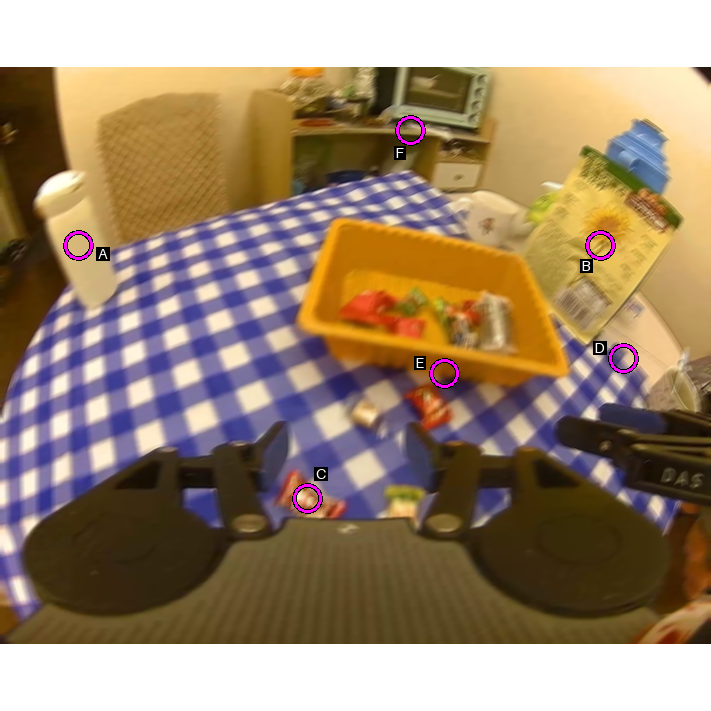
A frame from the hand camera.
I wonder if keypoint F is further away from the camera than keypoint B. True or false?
true
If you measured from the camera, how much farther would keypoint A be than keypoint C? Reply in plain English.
Roughly 58 mm.
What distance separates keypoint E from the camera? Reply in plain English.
It's 342 mm away.
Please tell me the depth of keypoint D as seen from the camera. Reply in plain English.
The depth is 387 mm.
